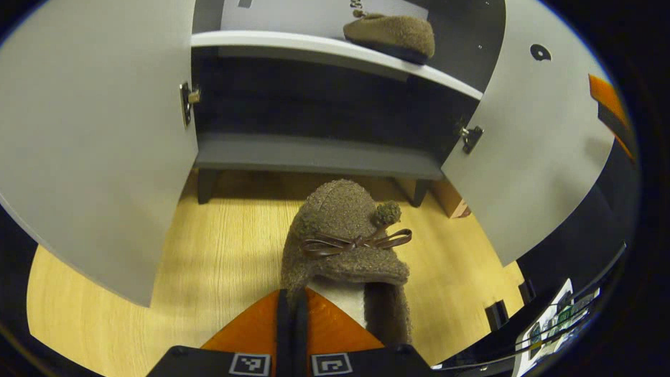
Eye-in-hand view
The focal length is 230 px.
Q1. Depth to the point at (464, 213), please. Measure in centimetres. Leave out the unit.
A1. 56.9

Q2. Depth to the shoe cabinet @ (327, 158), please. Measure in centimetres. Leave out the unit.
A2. 39.2

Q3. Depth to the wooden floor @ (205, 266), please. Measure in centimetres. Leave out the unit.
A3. 29.7

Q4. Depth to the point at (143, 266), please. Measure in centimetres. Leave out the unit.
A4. 12.7

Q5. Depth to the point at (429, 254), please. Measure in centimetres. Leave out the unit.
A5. 44.4

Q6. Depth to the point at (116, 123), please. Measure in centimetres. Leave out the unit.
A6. 8.9

